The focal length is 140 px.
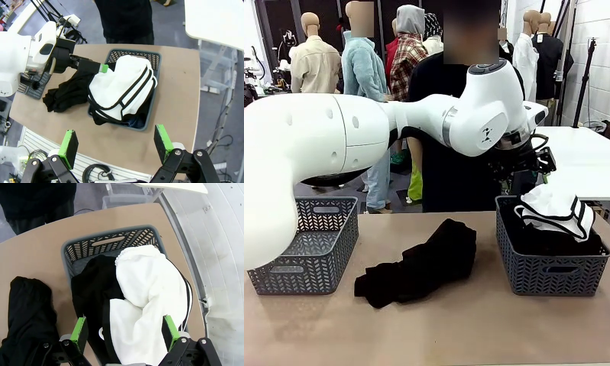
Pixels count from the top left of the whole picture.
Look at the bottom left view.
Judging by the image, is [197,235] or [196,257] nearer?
[197,235]

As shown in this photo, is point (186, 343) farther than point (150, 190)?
No

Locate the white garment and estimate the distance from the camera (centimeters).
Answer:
[146,297], 18.4 centimeters

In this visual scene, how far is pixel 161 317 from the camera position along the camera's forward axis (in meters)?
0.172

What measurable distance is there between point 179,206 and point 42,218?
5.247 ft

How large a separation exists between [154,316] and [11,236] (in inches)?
60.07

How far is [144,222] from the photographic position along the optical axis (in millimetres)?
453

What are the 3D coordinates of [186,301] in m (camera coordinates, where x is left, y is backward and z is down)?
(-0.102, -0.195, 0.041)

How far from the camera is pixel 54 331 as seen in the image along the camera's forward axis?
0.966ft

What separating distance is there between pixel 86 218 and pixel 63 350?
39.4cm

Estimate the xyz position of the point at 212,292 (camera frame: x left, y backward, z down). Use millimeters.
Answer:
(-1109, -1411, 202)

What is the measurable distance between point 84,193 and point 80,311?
5.108ft

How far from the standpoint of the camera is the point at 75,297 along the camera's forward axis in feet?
0.697

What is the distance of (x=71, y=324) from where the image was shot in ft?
1.133

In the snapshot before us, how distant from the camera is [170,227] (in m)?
0.485

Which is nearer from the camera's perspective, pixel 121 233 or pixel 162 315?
pixel 162 315

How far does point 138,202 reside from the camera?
149.1 centimetres

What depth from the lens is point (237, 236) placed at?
931mm
